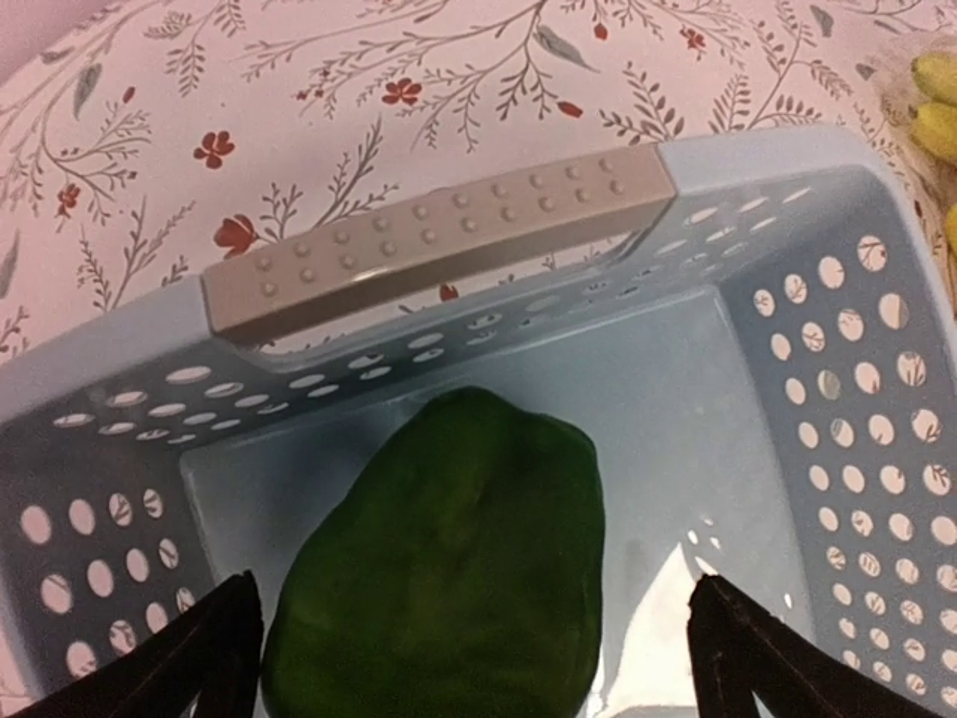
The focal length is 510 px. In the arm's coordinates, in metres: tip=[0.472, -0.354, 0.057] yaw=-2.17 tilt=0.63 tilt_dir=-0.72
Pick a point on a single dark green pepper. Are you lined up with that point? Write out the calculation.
Single dark green pepper: pixel (441, 554)
Spot straight below the gripper: (475, 610)
Gap right in the image ≈ -0.006 m
Gap up in the image ≈ 0.014 m
Image right, in the arm's axes = (cos(yaw), sin(yaw)) = (cos(-2.17), sin(-2.17)) = (-0.564, -0.826)
Image up, in the arm's axes = (-sin(yaw), cos(yaw)) = (0.826, -0.564)
Move = gap right × image right + gap up × image up = -0.006 × (-0.564, -0.826) + 0.014 × (0.826, -0.564) = (0.015, -0.003) m
Target = tip + move = (0.472, -0.354) + (0.015, -0.003) = (0.487, -0.357) m
Length of the move = √(0.015² + (-0.003)²) = 0.015 m
Lined up (within 0.02 m)? 0.015 < 0.02, so yes
